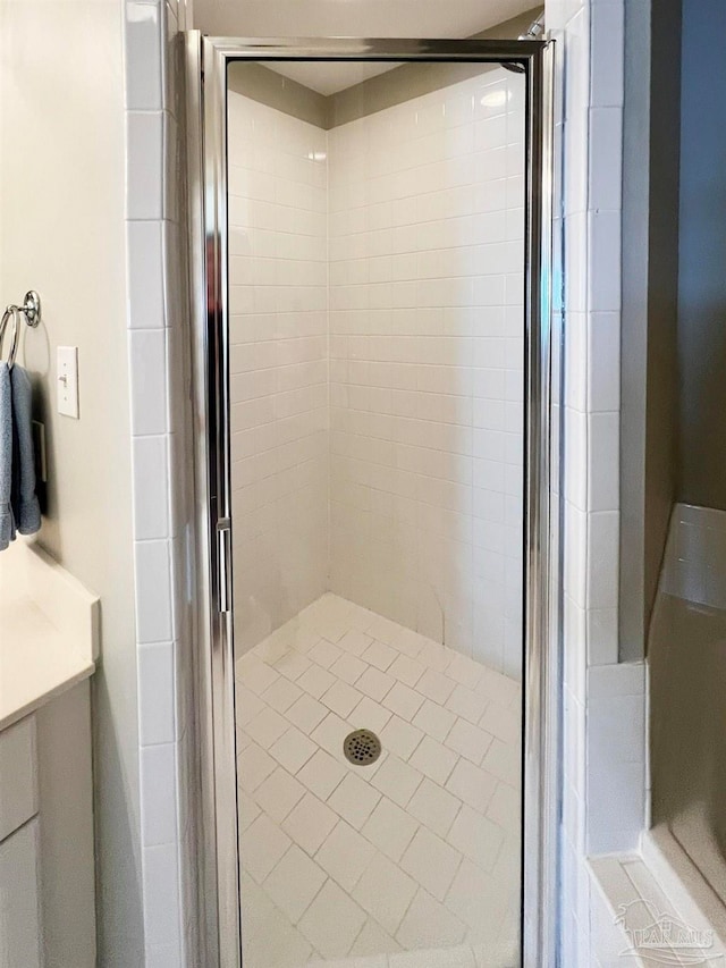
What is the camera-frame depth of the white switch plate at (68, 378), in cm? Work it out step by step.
Edge pixels: (67, 346), (68, 418)
True size across the view ≈ 12.6 cm
Apparent size = sqrt((68 - 67)^2 + (418 - 346)^2) = 72 px
Focal length ≈ 630 px
Depth = focal length * true size / apparent size = 630 * 12.6 / 72 = 110.2 cm
